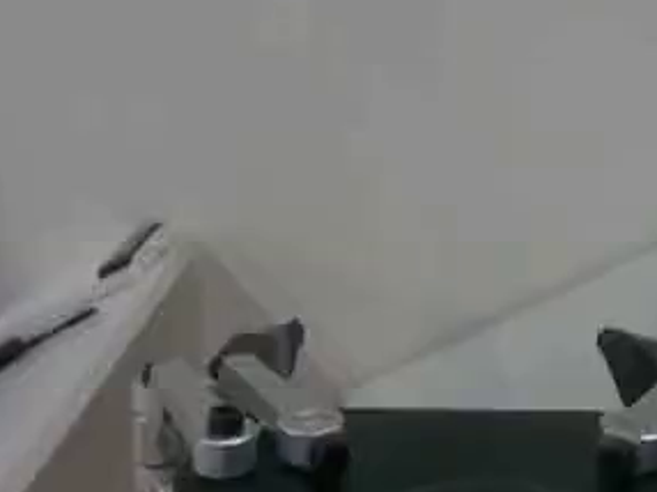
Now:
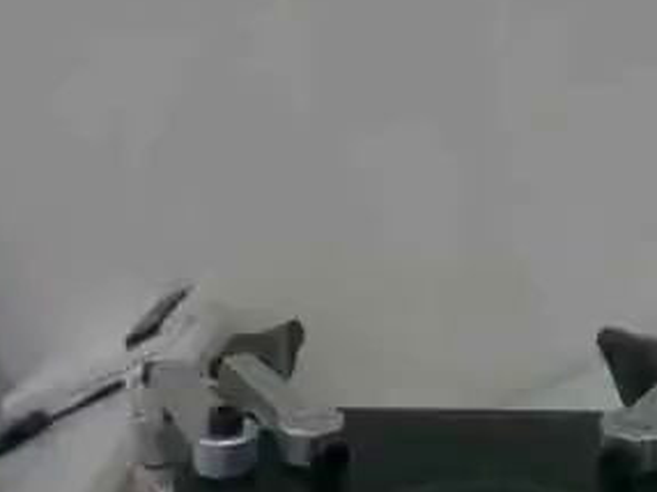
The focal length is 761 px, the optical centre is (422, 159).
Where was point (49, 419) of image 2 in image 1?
[26, 345]
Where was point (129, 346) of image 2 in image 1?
[102, 275]
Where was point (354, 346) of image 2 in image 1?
[324, 274]
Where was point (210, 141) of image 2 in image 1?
[177, 74]
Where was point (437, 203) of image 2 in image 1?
[403, 134]
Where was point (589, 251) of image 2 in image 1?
[551, 180]
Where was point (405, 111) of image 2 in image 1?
[370, 42]
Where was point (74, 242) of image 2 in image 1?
[46, 177]
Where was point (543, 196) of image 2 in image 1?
[506, 126]
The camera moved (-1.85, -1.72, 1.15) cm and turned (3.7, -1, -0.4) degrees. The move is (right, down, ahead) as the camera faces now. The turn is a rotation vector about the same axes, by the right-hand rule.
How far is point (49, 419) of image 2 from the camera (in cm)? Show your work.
Same point in image 1: (26, 345)
Lens distortion: small
Corrected for the turn = (26, 345) rotated by (-3.7, 1, 0.4) degrees = (34, 393)
Parallax in y = 393 − 419 = -26 px
Pixels from centre = 393 − 159 = 234 px
Depth = (focal length × move down − pixels from centre × move ahead) ÷ parallax = (761 × (-1.72) − 234 × 1.15) ÷ (-26) = (-1308.92 − 269.1) ÷ (-26) = -1578.02 ÷ (-26) = 60.7 cm
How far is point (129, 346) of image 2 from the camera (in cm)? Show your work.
Same point in image 1: (102, 275)
Lens distortion: small
Corrected for the turn = (102, 275) rotated by (-3.7, 1, 0.4) degrees = (113, 323)
Parallax in y = 323 − 346 = -23 px
Pixels from centre = 323 − 159 = 164 px
Depth = (focal length × move down − pixels from centre × move ahead) ÷ parallax = (761 × (-1.72) − 164 × 1.15) ÷ (-23) = (-1308.92 − 188.6) ÷ (-23) = -1497.52 ÷ (-23) = 65.1 cm
